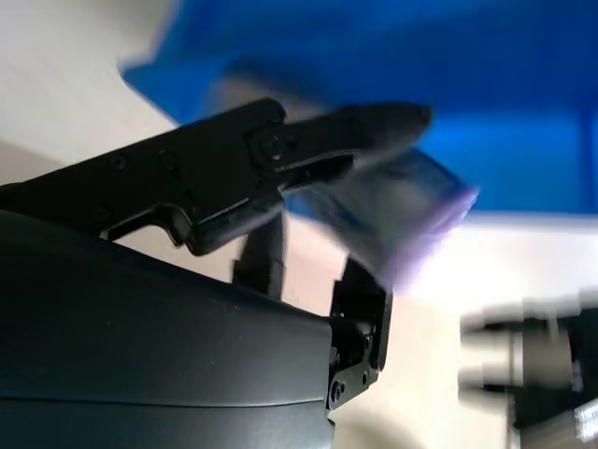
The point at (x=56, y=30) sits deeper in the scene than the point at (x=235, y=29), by 4.2 inches.
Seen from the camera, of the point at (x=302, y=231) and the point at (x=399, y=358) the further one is the point at (x=399, y=358).
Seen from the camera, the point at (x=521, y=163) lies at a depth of 8.7 inches.
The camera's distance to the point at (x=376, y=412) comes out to 37.3 inches.
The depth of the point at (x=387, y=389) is 38.4 inches.
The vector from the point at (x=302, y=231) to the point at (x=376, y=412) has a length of 26.2 inches.
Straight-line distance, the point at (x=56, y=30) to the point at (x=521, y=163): 12.8 inches.
